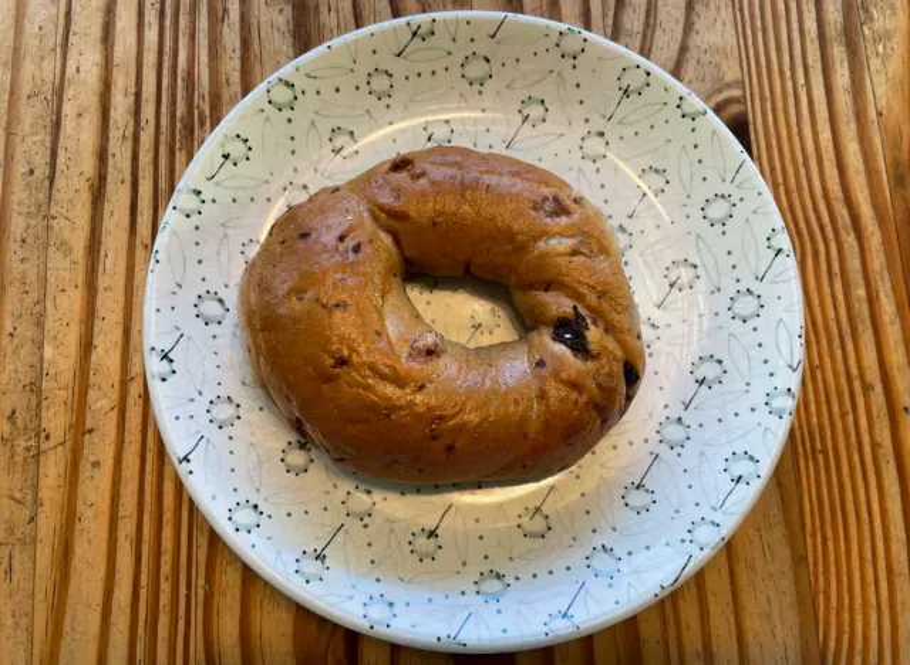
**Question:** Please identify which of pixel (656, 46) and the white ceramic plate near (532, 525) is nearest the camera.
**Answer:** white ceramic plate near (532, 525)

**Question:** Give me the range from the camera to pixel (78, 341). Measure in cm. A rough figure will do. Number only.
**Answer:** 30

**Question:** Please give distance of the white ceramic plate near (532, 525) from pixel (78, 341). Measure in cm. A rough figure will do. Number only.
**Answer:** 15

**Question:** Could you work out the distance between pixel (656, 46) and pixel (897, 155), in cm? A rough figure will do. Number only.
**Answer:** 9

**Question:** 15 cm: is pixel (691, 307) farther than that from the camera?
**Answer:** Yes.

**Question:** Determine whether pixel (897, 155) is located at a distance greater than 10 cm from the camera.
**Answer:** Yes.

